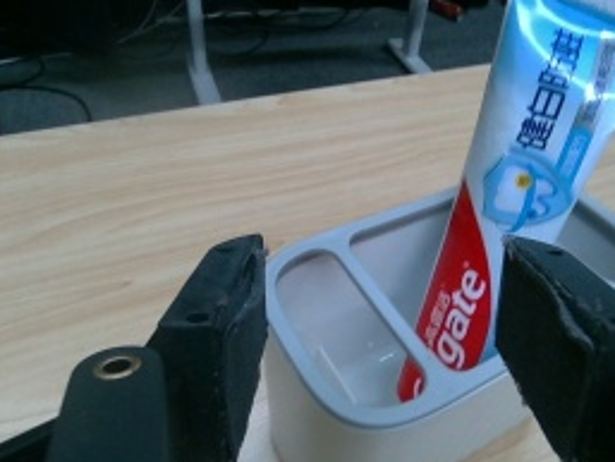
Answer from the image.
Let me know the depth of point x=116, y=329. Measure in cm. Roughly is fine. I'd estimate 30 centimeters.
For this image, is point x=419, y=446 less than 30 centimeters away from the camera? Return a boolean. True
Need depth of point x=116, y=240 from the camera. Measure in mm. It's 342 millimeters away.
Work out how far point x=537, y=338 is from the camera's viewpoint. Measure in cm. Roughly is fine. The camera is 8 centimeters from point x=537, y=338.
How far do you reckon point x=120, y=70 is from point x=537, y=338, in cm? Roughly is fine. Roughly 181 centimeters.
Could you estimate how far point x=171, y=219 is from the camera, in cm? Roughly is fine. It's about 36 centimeters away.
